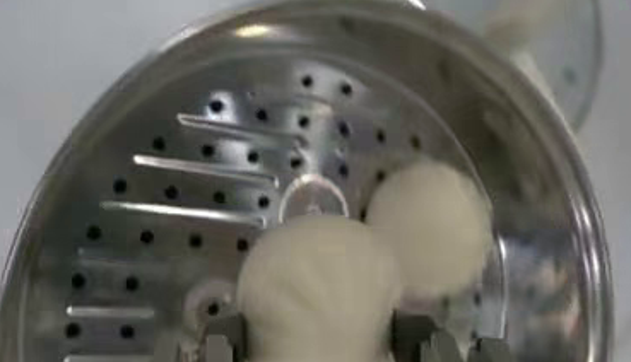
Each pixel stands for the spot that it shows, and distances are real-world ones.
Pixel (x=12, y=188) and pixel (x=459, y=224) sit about 29.5 cm from each other.
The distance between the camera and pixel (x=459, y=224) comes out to 29.4 cm.
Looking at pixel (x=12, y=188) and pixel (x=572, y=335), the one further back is pixel (x=12, y=188).
